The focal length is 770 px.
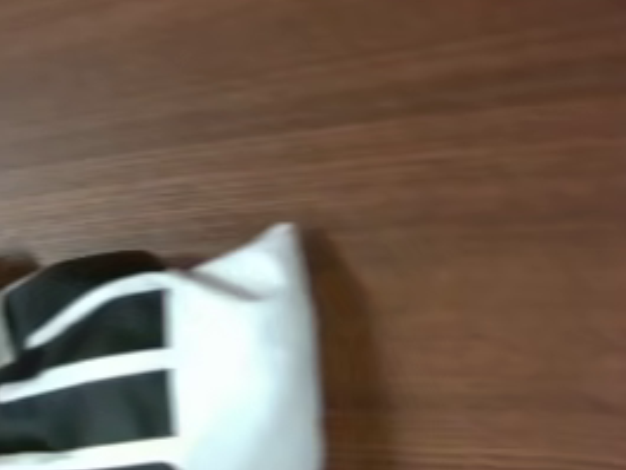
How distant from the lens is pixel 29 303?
27.9cm

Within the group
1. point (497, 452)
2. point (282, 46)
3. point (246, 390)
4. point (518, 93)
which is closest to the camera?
point (246, 390)

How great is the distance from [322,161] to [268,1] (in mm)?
69

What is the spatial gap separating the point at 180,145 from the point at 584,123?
0.461 ft

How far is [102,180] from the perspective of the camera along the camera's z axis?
0.309 metres

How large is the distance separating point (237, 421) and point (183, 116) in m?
0.131

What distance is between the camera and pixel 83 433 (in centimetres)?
23.8

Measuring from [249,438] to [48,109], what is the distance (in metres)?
0.176

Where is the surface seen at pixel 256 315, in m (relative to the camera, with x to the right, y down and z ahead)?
(-0.019, 0.026, 0.245)

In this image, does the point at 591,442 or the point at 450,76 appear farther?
the point at 450,76

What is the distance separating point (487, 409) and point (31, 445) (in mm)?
151

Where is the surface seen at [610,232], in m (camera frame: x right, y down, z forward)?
(0.090, 0.000, 0.262)

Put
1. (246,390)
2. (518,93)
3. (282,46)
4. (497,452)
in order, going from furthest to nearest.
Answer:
1. (282,46)
2. (518,93)
3. (497,452)
4. (246,390)

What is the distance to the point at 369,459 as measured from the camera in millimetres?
264

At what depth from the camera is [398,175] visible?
281mm

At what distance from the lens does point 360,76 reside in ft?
0.955

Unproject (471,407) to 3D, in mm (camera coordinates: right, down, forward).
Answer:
(50, 57, 261)

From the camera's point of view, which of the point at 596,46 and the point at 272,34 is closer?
the point at 596,46

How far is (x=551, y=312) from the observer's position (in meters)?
0.261

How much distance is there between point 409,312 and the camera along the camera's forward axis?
0.271 m

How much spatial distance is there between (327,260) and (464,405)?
67mm

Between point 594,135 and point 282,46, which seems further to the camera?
point 282,46

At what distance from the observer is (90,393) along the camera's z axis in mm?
242
